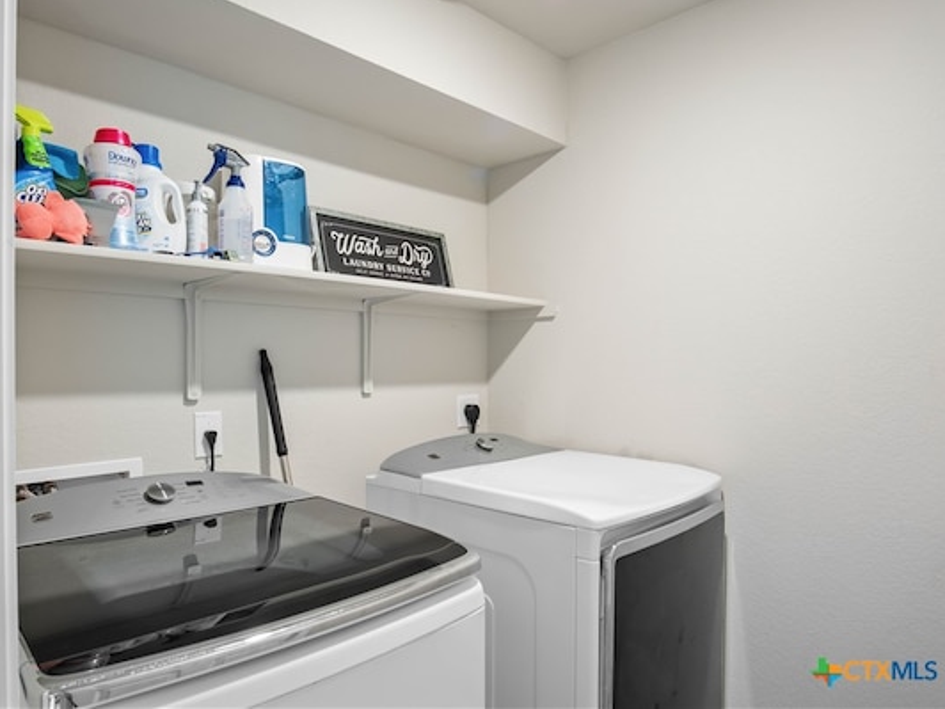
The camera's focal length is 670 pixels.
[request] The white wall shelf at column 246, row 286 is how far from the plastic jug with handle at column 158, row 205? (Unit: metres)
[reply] about 0.32 m
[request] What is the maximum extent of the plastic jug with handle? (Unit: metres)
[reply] about 0.25 m
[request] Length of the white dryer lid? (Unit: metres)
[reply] about 0.71 m
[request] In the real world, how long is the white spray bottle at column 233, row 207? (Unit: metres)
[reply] about 0.27 m
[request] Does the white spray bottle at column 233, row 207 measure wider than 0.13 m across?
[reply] no
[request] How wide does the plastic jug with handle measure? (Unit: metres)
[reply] about 0.11 m
